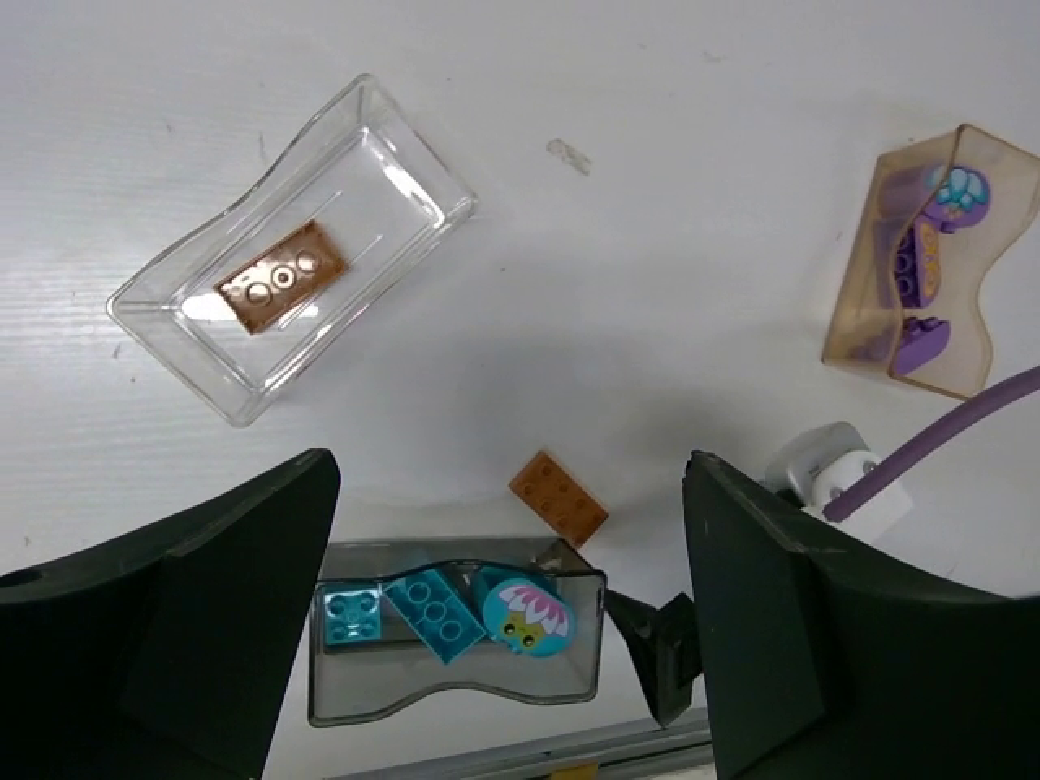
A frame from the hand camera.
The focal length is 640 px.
After a quarter turn clockwise of the image, which of the orange lego at (543, 486) or the purple lego at (962, 199) lies closer to the left edge?
Answer:
the orange lego
Scanning the image column by column from right to left, which do you reach first, the orange lego at (543, 486) or the purple lego at (962, 199)?
Answer:
the purple lego
After swapping the purple lego at (962, 199) with the orange lego at (543, 486), is the purple lego at (962, 199) on the right or left side of the orange lego at (543, 486), as seen by the camera?
Answer:
left
